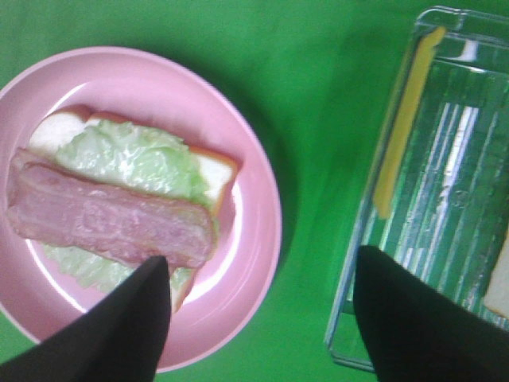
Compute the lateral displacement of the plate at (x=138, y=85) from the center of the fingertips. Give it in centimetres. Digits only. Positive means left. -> 7.1
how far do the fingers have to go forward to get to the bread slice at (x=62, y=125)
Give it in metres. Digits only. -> 0.147
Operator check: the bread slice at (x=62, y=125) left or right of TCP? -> left
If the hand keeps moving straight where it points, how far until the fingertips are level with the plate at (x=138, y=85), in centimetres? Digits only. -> 16.2
